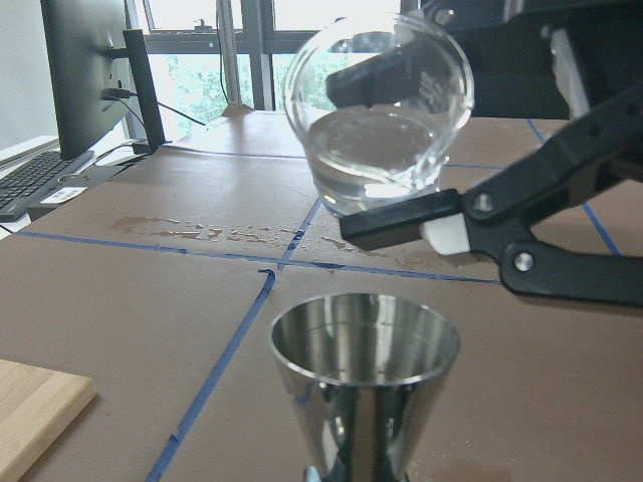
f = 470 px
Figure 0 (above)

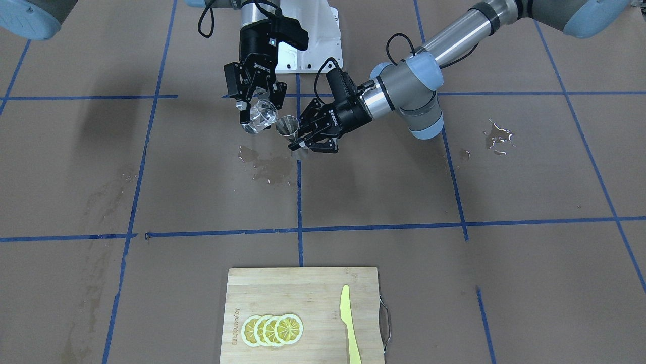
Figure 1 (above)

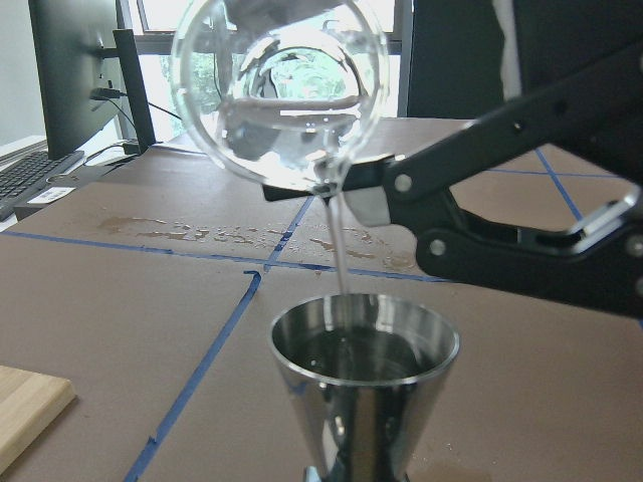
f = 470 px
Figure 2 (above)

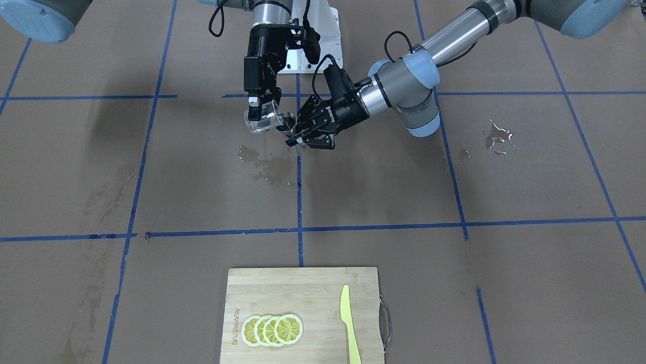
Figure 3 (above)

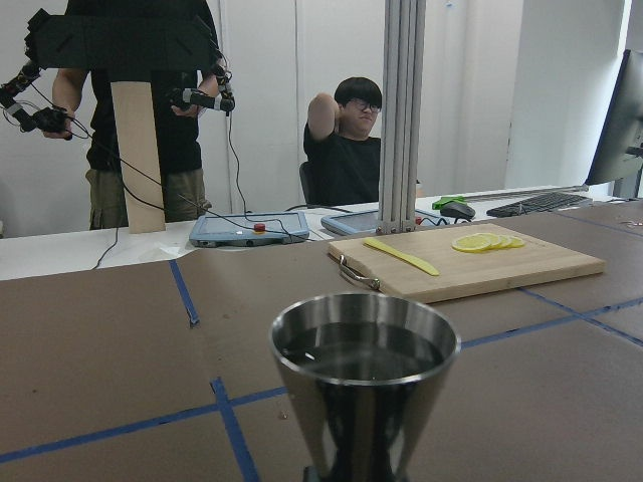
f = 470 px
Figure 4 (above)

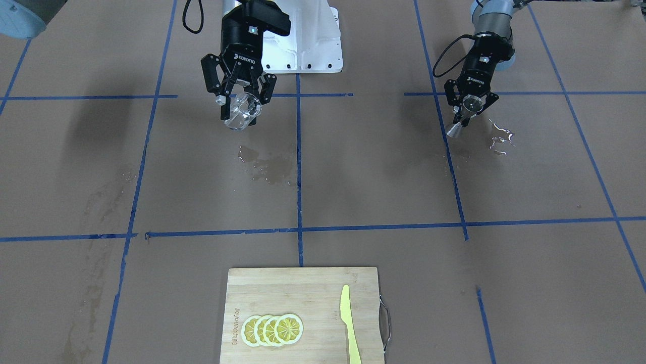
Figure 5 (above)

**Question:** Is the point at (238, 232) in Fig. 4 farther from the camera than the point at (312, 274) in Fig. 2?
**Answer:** yes

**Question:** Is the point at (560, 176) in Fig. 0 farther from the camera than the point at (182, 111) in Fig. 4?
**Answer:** no

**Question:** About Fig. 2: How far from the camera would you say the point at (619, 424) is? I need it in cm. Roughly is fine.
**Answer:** 35 cm

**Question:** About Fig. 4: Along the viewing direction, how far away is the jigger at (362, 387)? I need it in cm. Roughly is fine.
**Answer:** 15 cm

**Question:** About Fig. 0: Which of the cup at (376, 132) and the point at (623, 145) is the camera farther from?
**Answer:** the cup at (376, 132)

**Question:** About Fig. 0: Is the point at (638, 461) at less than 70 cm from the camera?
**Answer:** yes

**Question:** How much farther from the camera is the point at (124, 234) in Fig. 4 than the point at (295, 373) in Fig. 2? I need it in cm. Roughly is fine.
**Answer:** 110 cm

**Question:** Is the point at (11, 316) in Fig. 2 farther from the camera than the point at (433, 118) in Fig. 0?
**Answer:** yes

